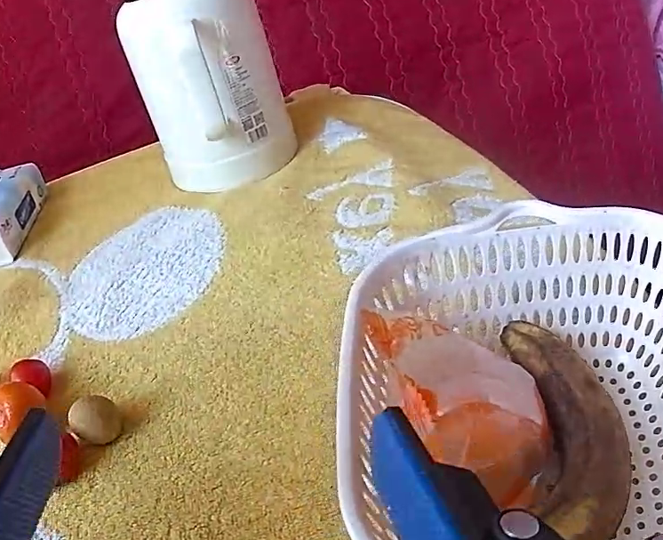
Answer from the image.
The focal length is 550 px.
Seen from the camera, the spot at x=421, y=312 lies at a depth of 24.4 cm.
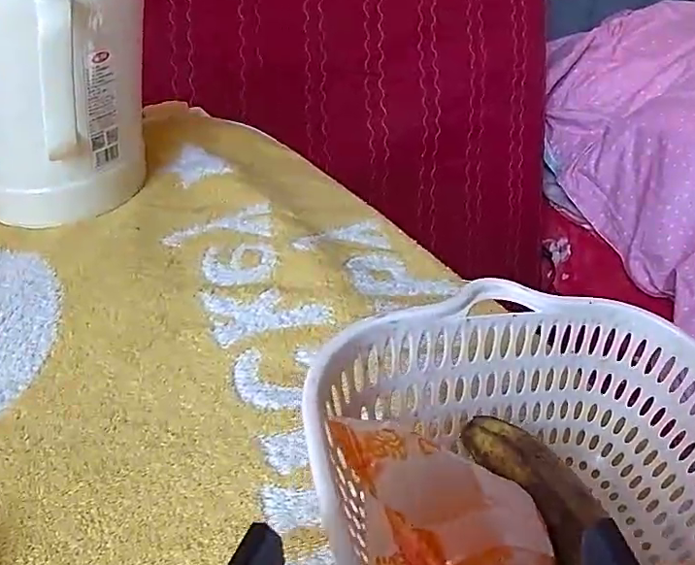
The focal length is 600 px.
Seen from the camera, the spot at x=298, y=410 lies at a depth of 25.9 cm.
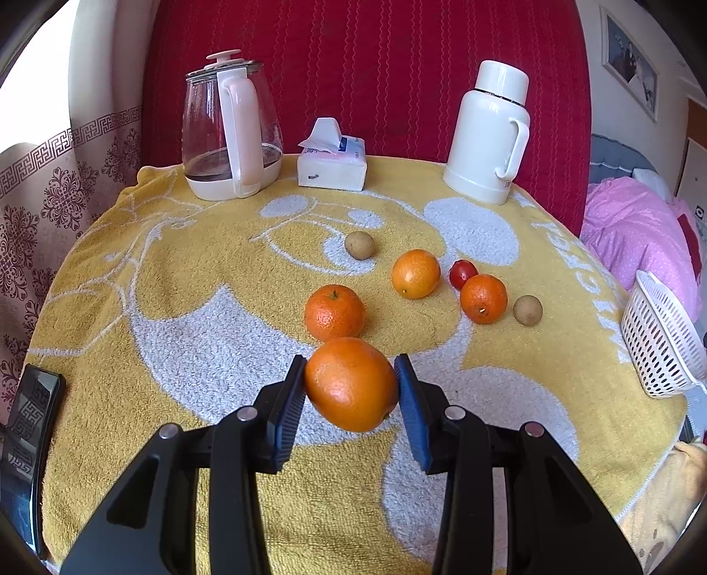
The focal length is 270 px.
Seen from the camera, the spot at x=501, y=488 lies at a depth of 10.7 cm.
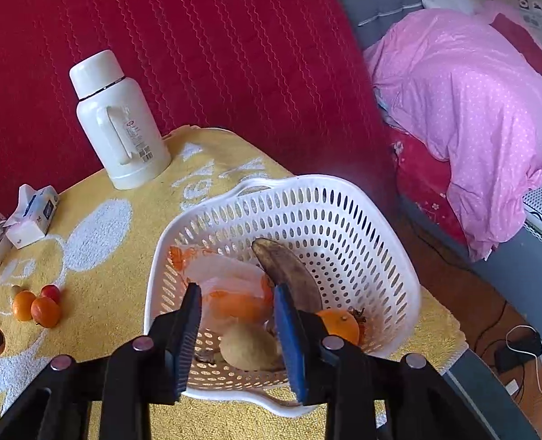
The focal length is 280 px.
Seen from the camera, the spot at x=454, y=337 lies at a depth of 17.1 cm.
